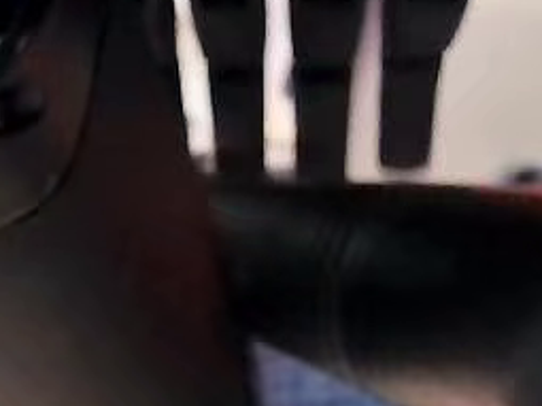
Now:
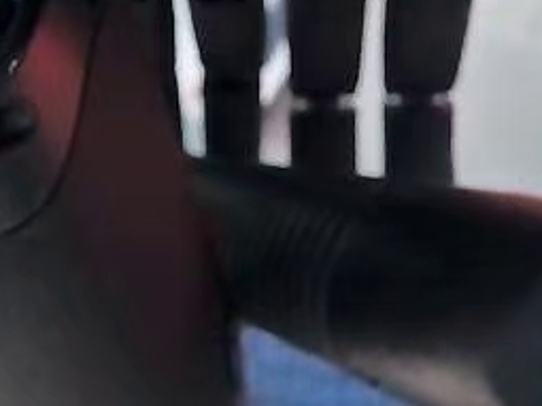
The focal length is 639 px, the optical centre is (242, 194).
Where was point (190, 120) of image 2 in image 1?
hidden
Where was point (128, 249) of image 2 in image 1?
on the gripper
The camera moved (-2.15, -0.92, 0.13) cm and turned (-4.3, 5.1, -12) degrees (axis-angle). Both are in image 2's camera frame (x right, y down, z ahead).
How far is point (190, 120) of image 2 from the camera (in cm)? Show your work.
Match in image 1: hidden, so can't triangulate
Estimated depth ≈ 14.1 cm
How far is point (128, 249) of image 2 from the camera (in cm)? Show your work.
Match in image 1: it moves with the camera, so can't triangulate
Estimated depth ≈ 6.4 cm
